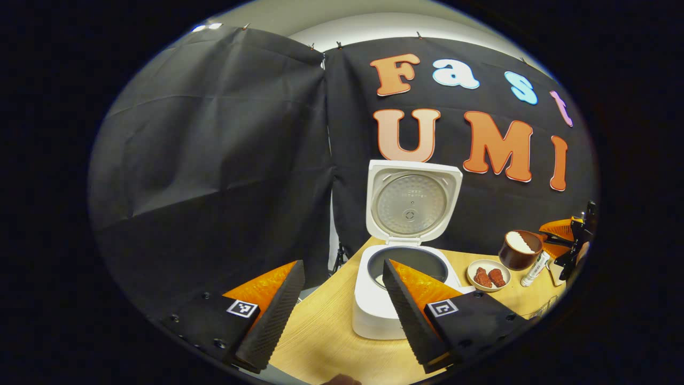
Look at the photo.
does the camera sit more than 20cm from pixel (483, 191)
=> Yes
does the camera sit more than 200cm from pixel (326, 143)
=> No
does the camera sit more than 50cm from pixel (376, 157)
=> Yes
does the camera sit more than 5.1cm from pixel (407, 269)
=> Yes
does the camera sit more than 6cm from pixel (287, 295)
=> Yes
